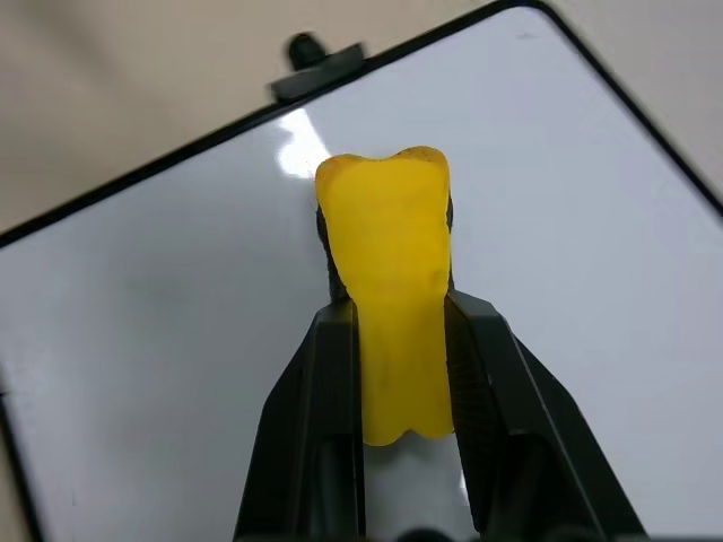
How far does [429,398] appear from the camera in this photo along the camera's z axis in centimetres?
9.7

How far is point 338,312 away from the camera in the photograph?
0.089 metres

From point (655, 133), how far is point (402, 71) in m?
0.084

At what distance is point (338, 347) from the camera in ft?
0.244

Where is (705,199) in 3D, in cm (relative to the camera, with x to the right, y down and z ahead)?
(10.8, -2.2, 13.6)

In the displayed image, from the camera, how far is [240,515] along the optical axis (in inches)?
2.22

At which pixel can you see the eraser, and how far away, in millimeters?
(389, 305), 99 millimeters

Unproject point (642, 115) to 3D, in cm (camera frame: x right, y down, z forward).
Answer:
(9.3, -5.0, 14.3)

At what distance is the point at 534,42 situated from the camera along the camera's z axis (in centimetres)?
14.8

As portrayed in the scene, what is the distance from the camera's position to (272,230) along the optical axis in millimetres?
134

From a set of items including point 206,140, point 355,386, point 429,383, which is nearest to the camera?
point 355,386

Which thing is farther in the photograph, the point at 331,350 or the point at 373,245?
the point at 373,245

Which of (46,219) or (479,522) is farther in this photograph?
(46,219)

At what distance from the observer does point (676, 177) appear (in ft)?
0.452

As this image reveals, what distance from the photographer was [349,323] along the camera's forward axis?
0.081 meters
